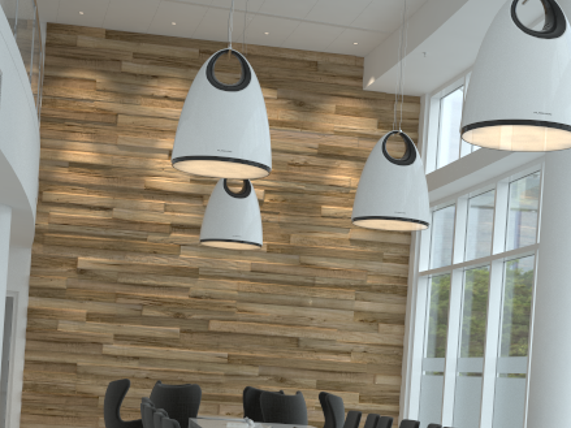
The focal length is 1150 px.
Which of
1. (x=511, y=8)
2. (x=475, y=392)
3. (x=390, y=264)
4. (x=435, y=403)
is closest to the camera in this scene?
(x=511, y=8)

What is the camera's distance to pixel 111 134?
19.0 m

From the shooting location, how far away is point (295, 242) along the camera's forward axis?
62.8 ft

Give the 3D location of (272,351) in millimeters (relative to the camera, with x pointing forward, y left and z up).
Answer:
(18849, 216, -2253)

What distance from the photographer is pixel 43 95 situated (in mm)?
19012

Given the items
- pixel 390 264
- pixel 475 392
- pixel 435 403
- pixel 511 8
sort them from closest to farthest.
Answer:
pixel 511 8 < pixel 475 392 < pixel 435 403 < pixel 390 264

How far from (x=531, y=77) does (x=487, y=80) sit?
0.31 m

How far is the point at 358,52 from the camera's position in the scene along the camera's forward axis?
19432 mm

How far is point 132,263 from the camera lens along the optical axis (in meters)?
18.8

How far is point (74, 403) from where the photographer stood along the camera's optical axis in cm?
1837

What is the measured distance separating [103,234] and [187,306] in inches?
69.5

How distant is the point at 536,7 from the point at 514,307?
3.83 m

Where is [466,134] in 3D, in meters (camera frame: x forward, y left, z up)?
(8.21, -1.27, 0.55)

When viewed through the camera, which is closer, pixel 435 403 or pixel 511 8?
pixel 511 8

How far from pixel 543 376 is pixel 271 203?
8.13 meters

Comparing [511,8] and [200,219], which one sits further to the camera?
[200,219]

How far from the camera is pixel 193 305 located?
18.8m

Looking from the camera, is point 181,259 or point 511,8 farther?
point 181,259

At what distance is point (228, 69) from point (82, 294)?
14.3 ft

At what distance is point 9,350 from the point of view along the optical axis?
1854 cm

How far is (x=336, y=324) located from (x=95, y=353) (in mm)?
3945

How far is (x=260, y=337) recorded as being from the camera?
18.9 meters

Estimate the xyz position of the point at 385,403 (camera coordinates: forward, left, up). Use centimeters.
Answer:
(1894, -166, -314)
